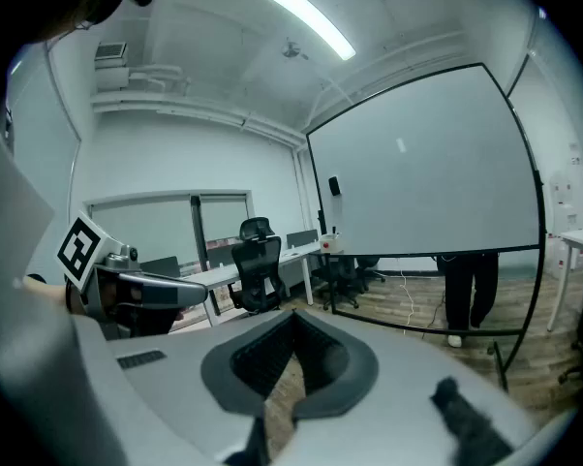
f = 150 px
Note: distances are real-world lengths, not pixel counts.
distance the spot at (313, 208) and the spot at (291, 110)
2.17 m
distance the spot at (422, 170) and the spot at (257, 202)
2.18 m
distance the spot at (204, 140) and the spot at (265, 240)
1.80 m
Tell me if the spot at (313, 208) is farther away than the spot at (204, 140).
yes
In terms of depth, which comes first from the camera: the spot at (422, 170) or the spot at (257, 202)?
the spot at (422, 170)
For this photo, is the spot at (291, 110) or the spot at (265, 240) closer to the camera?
the spot at (265, 240)
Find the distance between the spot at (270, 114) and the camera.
2.34 m
